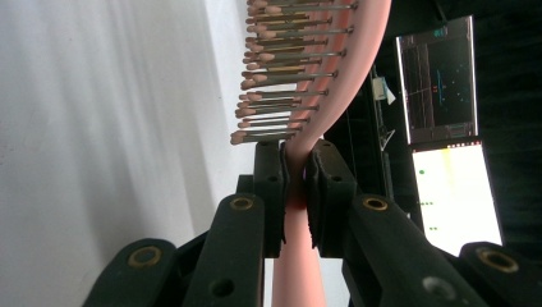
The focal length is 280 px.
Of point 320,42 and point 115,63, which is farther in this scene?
point 115,63

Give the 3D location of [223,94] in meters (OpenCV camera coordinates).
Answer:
(-0.031, -0.039, 0.181)

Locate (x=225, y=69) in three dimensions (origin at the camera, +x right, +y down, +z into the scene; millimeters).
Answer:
(-30, -56, 187)

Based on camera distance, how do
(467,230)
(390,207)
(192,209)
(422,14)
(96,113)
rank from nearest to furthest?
(390,207) < (96,113) < (192,209) < (422,14) < (467,230)

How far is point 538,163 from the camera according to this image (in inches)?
65.02

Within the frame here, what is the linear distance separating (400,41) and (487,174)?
2.794ft

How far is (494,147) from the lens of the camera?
171.7 cm

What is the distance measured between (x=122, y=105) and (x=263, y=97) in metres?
0.059

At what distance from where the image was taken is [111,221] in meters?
0.100

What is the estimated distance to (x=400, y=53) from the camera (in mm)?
1494

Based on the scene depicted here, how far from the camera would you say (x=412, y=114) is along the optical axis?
5.080 ft

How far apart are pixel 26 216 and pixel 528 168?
2.284m

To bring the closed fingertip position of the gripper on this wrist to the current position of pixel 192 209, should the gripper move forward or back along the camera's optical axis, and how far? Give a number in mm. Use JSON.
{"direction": "forward", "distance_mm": 28}

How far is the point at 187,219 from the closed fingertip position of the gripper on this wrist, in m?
0.061

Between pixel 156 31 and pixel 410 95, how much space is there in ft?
5.397

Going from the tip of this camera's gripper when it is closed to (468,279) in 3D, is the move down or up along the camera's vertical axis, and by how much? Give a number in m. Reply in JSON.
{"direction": "down", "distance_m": 0.019}

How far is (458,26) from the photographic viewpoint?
1.380m

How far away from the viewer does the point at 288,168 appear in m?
0.098

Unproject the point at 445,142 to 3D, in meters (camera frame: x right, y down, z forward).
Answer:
(0.966, -0.059, 1.523)

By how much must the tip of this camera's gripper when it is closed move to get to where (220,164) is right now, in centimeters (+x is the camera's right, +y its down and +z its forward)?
(-3.9, 0.0, 5.6)

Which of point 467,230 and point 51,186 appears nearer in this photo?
point 51,186

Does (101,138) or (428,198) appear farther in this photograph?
(428,198)

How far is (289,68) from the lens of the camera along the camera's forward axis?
90mm

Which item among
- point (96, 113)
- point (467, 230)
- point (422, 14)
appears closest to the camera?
point (96, 113)

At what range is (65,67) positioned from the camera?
0.091 metres

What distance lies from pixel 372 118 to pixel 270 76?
3.653 feet

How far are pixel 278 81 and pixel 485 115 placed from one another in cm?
210.2
